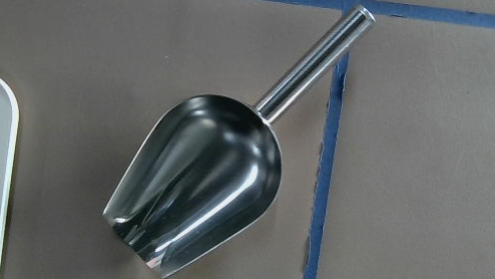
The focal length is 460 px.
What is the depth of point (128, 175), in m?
0.337
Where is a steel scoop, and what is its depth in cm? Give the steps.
Position in the image: (201, 178)
Endpoints: (131, 246), (367, 10)
Size in pixels = √((367 − 131)² + (246 − 10)²) = 334 px
True size ≈ 23.5 cm
Depth = focal length × true size ÷ size in pixels = 460 × 23.5 ÷ 334 = 32.4 cm
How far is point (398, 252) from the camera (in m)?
0.354
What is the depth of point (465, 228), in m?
0.350
